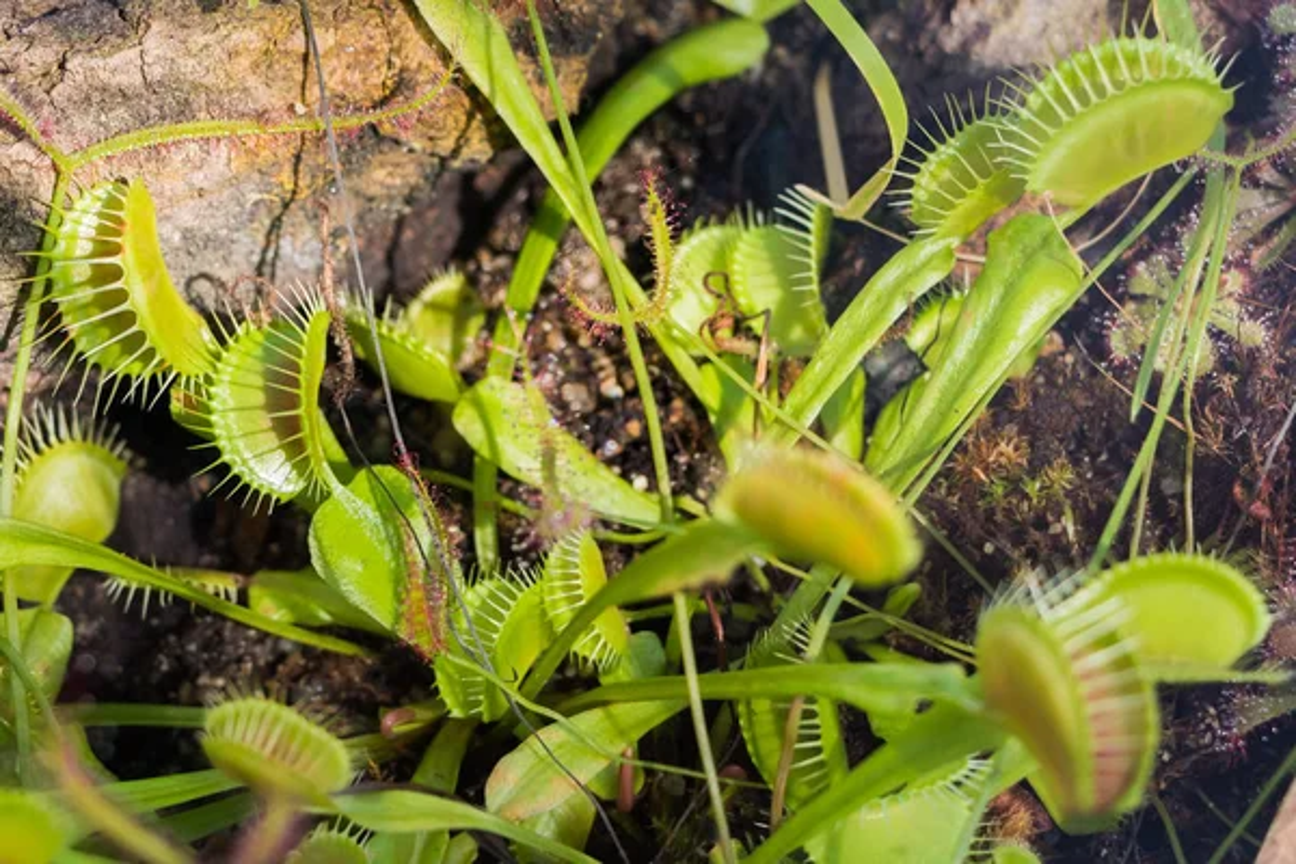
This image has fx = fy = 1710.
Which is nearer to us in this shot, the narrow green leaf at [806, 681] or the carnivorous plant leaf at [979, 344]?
the narrow green leaf

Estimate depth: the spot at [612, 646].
20.3 centimetres

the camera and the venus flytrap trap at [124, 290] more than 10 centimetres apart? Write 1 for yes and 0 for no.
1

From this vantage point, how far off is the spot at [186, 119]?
21.3 centimetres

